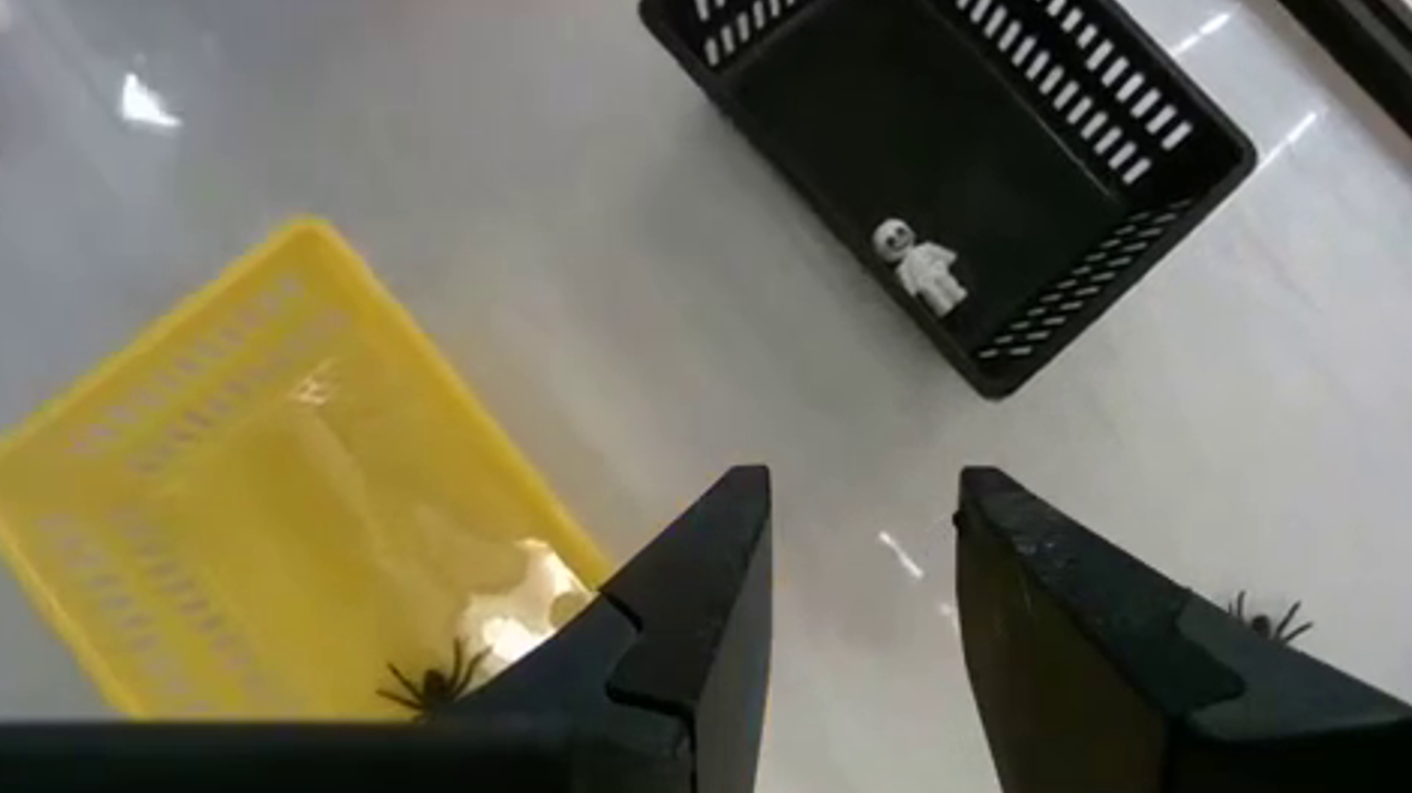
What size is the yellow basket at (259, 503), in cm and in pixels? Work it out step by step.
Actual size ≈ 11.3 cm
Edge pixels: (87, 667), (464, 389)
Size in the image = √((464 − 87)² + (667 − 389)²) = 468 px
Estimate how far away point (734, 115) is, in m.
0.28
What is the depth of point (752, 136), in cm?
27.8
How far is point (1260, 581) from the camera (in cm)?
31.7
